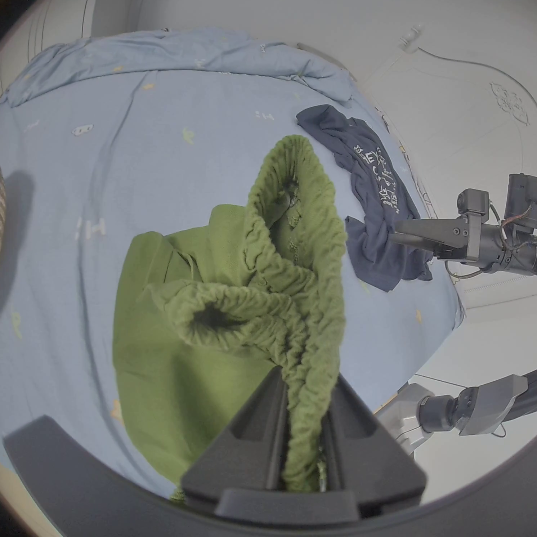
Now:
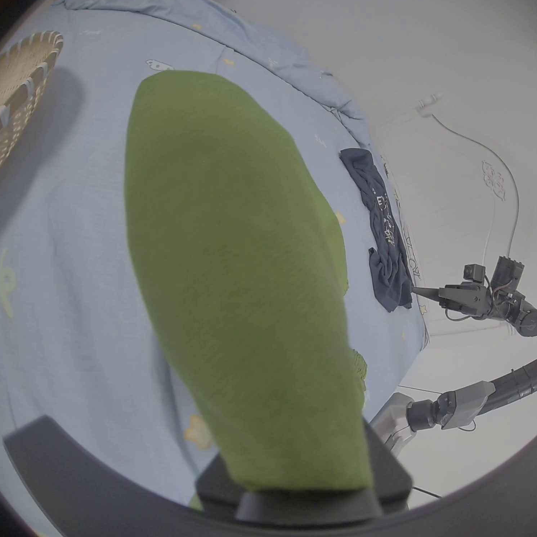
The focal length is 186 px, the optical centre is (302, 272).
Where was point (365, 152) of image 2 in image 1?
[325, 107]
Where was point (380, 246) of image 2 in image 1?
[369, 212]
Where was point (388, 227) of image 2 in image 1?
[385, 186]
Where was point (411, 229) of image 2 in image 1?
[427, 182]
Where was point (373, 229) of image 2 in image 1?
[356, 193]
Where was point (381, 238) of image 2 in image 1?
[371, 201]
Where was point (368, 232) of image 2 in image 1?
[348, 197]
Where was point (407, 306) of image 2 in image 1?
[425, 278]
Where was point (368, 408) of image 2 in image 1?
hidden
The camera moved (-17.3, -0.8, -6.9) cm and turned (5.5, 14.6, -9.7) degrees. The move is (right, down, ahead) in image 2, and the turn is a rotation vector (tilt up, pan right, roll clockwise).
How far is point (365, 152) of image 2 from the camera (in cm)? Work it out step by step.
In image 1: (325, 107)
Lens distortion: too large to triangulate
Depth: about 50.5 cm
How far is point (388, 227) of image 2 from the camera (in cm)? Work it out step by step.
In image 1: (385, 186)
Lens distortion: too large to triangulate
Depth: about 65.3 cm
